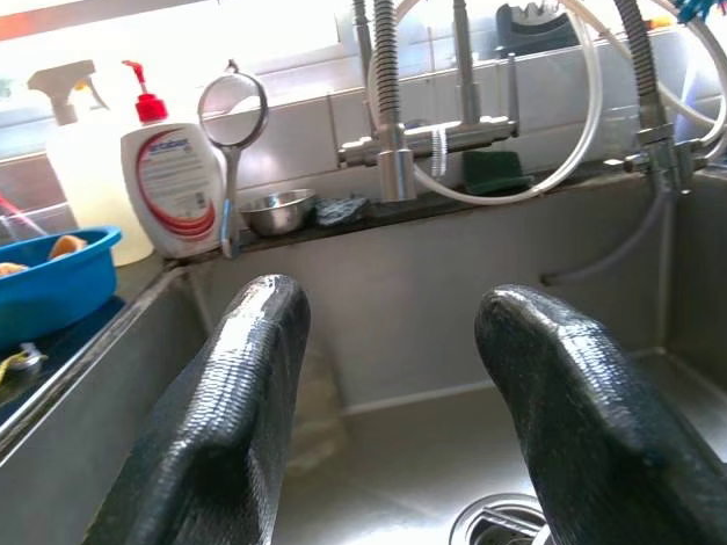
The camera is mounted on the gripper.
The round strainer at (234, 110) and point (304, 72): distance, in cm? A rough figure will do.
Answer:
13
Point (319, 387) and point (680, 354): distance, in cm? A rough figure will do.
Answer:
41
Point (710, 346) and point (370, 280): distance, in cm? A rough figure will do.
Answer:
36
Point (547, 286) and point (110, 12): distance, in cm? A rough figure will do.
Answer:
56
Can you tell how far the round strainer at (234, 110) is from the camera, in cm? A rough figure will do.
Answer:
49
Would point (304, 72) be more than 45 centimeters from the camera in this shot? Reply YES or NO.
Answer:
YES
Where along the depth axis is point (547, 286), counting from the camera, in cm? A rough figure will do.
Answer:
53
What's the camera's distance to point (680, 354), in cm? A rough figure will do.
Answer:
52
